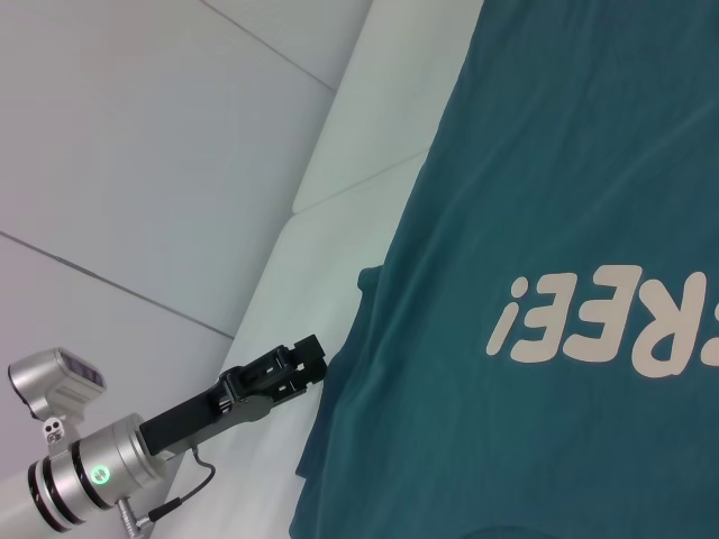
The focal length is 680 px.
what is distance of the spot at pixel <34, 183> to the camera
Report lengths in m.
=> 0.781m.
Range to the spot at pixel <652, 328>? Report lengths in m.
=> 0.318m.
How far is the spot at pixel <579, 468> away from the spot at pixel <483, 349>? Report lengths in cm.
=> 11.2cm.
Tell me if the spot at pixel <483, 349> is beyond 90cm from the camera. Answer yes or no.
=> No.
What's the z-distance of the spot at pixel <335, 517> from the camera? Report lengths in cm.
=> 46.0cm.
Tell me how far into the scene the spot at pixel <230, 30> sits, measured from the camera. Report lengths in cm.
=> 91.1cm.
